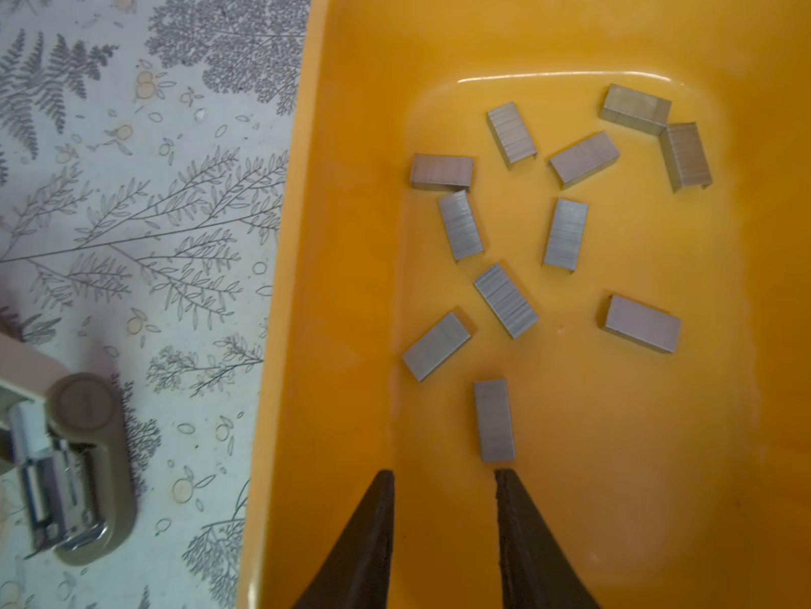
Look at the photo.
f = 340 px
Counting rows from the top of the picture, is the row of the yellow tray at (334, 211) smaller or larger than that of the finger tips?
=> Smaller.
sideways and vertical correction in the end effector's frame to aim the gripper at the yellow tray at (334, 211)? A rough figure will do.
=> 3 centimeters left / 6 centimeters up.
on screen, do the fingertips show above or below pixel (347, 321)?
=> Below.
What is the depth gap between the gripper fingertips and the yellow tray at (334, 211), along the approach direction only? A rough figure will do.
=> 4 centimeters.
